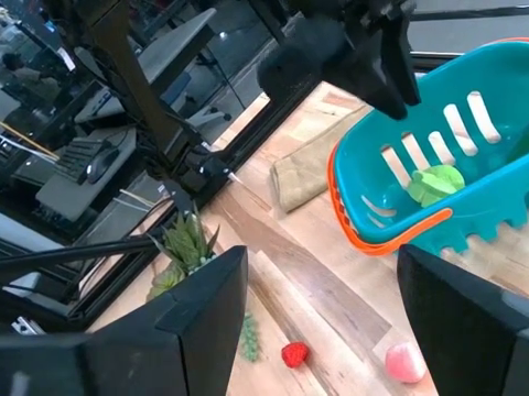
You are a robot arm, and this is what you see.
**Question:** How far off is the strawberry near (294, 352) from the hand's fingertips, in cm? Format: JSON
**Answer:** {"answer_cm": 28.3}

